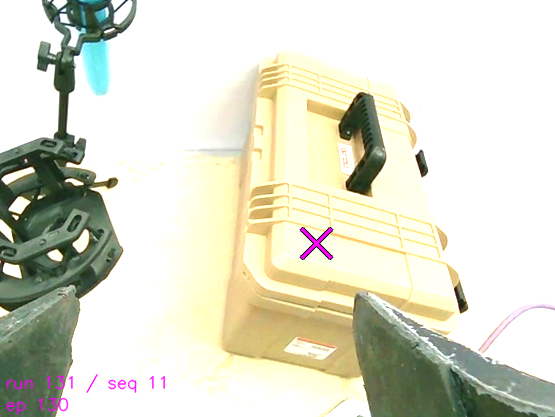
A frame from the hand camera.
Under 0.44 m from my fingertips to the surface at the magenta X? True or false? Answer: true
